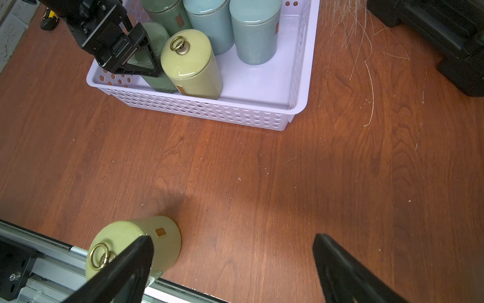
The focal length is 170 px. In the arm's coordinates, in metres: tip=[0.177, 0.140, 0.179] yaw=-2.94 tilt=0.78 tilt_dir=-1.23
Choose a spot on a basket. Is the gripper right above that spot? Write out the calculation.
Basket: at (263, 98)
Where the gripper would land: (250, 221)
Error right in the image: about 0.028 m
Error up in the image: about 0.192 m
Image right, in the arm's axes = (cos(yaw), sin(yaw)) = (cos(-2.94), sin(-2.94)) = (-0.980, -0.200)
Image up, in the arm's axes = (-sin(yaw), cos(yaw)) = (0.200, -0.980)
Move = error right * image right + error up * image up = 0.028 * (-0.980, -0.200) + 0.192 * (0.200, -0.980) = (0.011, -0.194) m
Goal = tip + move = (0.177, 0.140) + (0.011, -0.194) = (0.188, -0.054) m
Distance to move = sqrt(0.011^2 + (-0.194)^2) = 0.194 m
Lined up (within 0.02 m)? 0.194 >= 0.02, so no
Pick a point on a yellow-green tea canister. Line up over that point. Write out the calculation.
Yellow-green tea canister: at (120, 234)
Where the gripper would land: (250, 221)
Error right in the image: about -0.141 m
Error up in the image: about -0.008 m
Image right, in the arm's axes = (cos(yaw), sin(yaw)) = (cos(-2.94), sin(-2.94)) = (-0.980, -0.200)
Image up, in the arm's axes = (-sin(yaw), cos(yaw)) = (0.200, -0.980)
Move = error right * image right + error up * image up = -0.141 * (-0.980, -0.200) + (-0.008) * (0.200, -0.980) = (0.137, 0.036) m
Goal = tip + move = (0.177, 0.140) + (0.137, 0.036) = (0.314, 0.176) m
Distance to move = sqrt(0.137^2 + 0.036^2) = 0.142 m
Lined up to begin with (within 0.02 m)? 0.142 >= 0.02, so no
